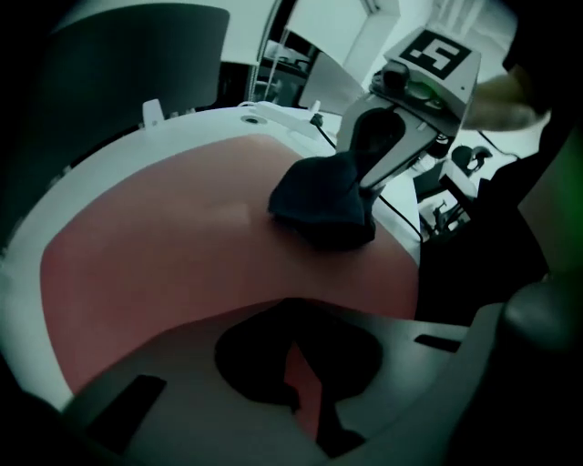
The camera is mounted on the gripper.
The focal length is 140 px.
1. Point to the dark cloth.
(319,208)
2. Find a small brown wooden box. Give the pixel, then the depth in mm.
I don't see any small brown wooden box in this image.
